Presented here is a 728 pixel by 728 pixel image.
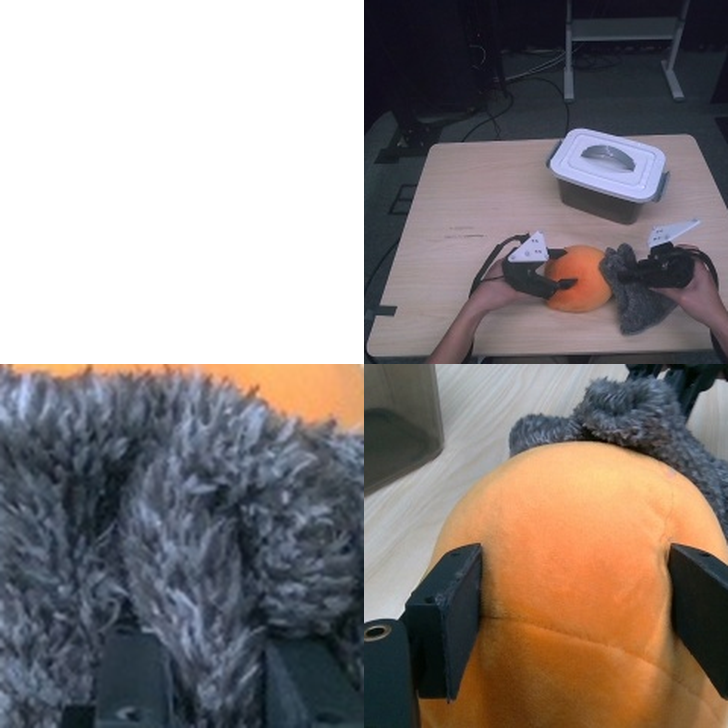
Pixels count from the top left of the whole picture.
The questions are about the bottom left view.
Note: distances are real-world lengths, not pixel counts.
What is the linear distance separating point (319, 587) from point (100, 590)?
2.8 cm

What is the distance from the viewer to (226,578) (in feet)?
0.277

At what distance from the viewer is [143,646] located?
8.5 centimetres

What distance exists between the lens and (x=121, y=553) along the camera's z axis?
89 millimetres

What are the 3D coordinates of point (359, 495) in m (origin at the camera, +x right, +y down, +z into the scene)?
(0.024, -0.007, 0.093)

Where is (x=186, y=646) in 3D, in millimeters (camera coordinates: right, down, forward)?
(0, 13, 84)

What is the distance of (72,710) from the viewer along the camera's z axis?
84mm

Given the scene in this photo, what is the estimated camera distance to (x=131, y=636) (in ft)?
0.288

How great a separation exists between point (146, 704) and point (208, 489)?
2.9 cm

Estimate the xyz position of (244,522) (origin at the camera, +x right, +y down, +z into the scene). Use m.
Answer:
(0.008, -0.003, 0.086)

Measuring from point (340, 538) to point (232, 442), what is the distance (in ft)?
0.059

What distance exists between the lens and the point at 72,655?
0.296 feet

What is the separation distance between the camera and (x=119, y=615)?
0.294 ft

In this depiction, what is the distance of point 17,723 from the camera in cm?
9.1

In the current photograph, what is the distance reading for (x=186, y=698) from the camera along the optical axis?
83mm
